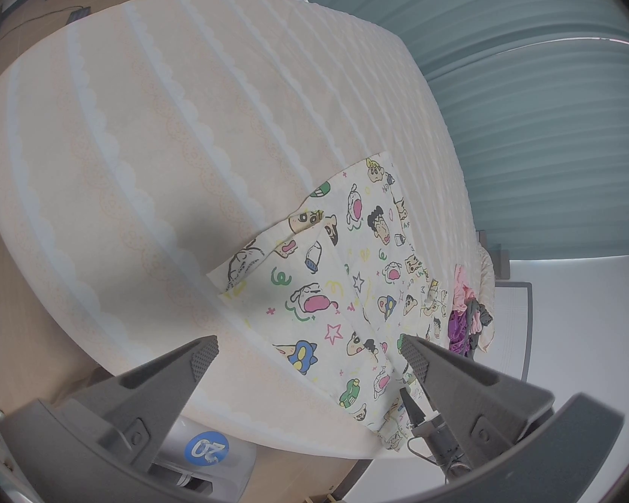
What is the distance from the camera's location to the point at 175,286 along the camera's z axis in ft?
0.428

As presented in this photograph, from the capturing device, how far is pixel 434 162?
559 mm

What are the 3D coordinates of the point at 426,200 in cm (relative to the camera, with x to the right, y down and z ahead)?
(30.0, -13.5, 47.1)

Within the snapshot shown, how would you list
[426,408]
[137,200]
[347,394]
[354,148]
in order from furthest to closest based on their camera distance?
[426,408] > [354,148] > [347,394] > [137,200]

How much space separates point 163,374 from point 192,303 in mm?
102

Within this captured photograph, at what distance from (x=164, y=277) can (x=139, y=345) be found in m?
0.058

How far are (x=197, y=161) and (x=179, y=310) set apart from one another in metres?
0.124

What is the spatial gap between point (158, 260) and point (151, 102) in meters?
0.141

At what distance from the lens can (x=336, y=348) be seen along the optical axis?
0.221 metres

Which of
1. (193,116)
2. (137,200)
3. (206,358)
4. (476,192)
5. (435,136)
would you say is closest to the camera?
(206,358)

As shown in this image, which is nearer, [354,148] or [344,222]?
[344,222]

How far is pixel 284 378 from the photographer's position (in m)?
0.186

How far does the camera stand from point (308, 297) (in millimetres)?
194

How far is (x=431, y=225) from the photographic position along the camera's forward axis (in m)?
0.480

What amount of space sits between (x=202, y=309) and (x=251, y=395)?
4.01 inches

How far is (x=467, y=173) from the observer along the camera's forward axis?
123.2cm

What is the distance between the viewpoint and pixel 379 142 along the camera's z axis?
1.089 feet

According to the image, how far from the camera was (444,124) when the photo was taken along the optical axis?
0.835 m

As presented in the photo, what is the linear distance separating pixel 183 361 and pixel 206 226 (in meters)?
0.116

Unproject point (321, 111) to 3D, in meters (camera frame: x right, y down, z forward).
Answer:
(0.011, -0.198, 0.240)

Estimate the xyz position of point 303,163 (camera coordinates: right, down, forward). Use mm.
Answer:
(-12, -103, 217)

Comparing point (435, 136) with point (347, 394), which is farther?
point (435, 136)
